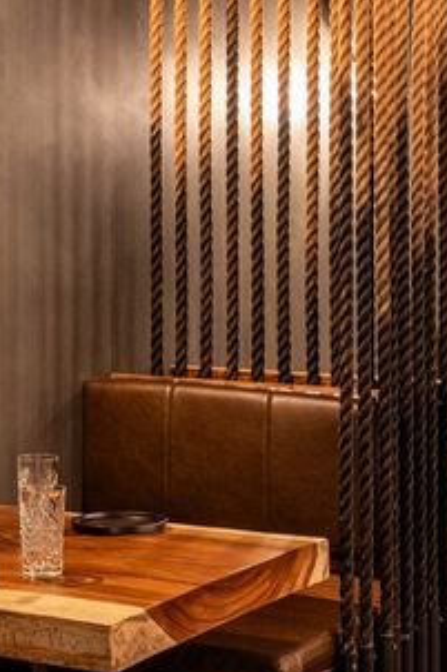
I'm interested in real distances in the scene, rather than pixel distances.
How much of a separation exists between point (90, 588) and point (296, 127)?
8.61 ft

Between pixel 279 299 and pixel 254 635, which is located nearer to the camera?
pixel 254 635

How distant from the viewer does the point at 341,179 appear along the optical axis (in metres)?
3.66

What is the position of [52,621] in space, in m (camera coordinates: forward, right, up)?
(2.56, -0.27, -0.44)

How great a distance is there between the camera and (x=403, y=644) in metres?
3.73

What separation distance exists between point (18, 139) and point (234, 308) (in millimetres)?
782

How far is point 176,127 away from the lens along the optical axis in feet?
14.7

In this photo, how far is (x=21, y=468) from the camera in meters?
2.93

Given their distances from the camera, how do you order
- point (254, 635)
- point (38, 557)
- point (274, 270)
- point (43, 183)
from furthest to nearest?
point (274, 270)
point (43, 183)
point (254, 635)
point (38, 557)

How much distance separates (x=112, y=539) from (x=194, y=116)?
173 centimetres

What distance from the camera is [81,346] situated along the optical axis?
13.9ft

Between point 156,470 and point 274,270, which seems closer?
point 156,470

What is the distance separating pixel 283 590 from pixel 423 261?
3.65 ft

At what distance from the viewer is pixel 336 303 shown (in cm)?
361

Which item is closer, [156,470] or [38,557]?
[38,557]

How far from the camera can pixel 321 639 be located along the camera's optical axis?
11.3ft

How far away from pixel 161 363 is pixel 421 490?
0.92 meters

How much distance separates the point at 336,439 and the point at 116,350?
0.83m

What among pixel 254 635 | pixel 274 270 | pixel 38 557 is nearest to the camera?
pixel 38 557

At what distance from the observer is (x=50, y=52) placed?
4.08 metres

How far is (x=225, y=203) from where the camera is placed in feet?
15.7

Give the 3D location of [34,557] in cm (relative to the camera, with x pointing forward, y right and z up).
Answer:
(287, -33, -39)

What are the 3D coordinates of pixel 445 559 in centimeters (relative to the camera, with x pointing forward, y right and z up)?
(396, 54, -54)
